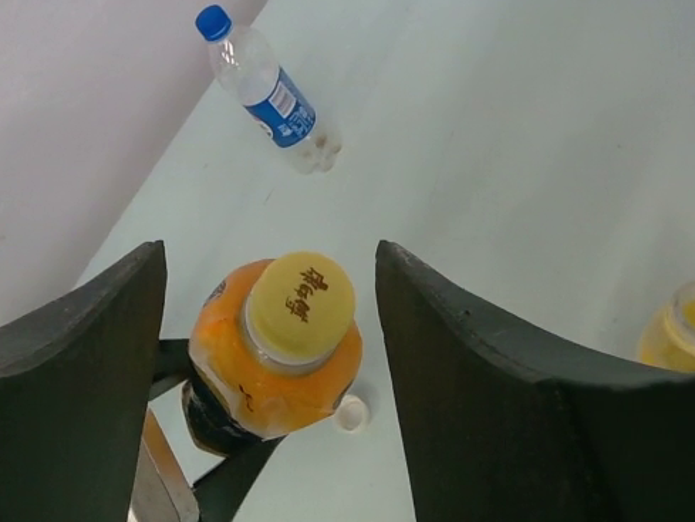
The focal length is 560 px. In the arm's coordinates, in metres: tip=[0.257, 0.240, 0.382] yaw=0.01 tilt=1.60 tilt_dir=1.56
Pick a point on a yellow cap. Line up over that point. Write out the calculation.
Yellow cap: pixel (300, 309)
Going straight down, the gripper lands at: (317, 299)
Gap right in the picture ~ -0.006 m
Gap up in the picture ~ -0.003 m
Picture right, in the arm's axes = (cos(yaw), sin(yaw)) = (cos(0.01), sin(0.01)) = (1.000, 0.010)
Picture up, in the arm's axes = (-sin(yaw), cos(yaw)) = (-0.010, 1.000)
Move = gap right * picture right + gap up * picture up = -0.006 * (1.000, 0.010) + (-0.003) * (-0.010, 1.000) = (-0.006, -0.003) m
Goal = tip + move = (0.257, 0.240) + (-0.006, -0.003) = (0.251, 0.237) m
Distance to move = sqrt((-0.006)**2 + (-0.003)**2) = 0.007 m
Already lined up (within 0.02 m)? 0.007 < 0.02, so yes
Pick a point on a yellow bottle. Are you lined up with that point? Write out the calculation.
Yellow bottle: pixel (682, 339)
Going straight down, the gripper lands at: (317, 299)
Gap right in the picture ~ 0.099 m
Gap up in the picture ~ 0.021 m (measured parallel to the ground, though from here the point appears below the landing spot)
Picture right, in the arm's axes = (cos(yaw), sin(yaw)) = (cos(0.01), sin(0.01)) = (1.000, 0.010)
Picture up, in the arm's axes = (-sin(yaw), cos(yaw)) = (-0.010, 1.000)
Move = gap right * picture right + gap up * picture up = 0.099 * (1.000, 0.010) + 0.021 * (-0.010, 1.000) = (0.099, 0.022) m
Goal = tip + move = (0.257, 0.240) + (0.099, 0.022) = (0.356, 0.262) m
Distance to move = sqrt(0.099**2 + 0.022**2) = 0.101 m
Lined up (within 0.02 m)? 0.101 >= 0.02, so no
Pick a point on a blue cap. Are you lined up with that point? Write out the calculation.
Blue cap: pixel (215, 24)
Going straight down, the gripper lands at: (317, 299)
Gap right in the picture ~ -0.130 m
Gap up in the picture ~ 0.366 m
Picture right, in the arm's axes = (cos(yaw), sin(yaw)) = (cos(0.01), sin(0.01)) = (1.000, 0.010)
Picture up, in the arm's axes = (-sin(yaw), cos(yaw)) = (-0.010, 1.000)
Move = gap right * picture right + gap up * picture up = -0.130 * (1.000, 0.010) + 0.366 * (-0.010, 1.000) = (-0.134, 0.365) m
Goal = tip + move = (0.257, 0.240) + (-0.134, 0.365) = (0.123, 0.605) m
Distance to move = sqrt((-0.134)**2 + 0.365**2) = 0.389 m
Lined up (within 0.02 m)? 0.389 >= 0.02, so no
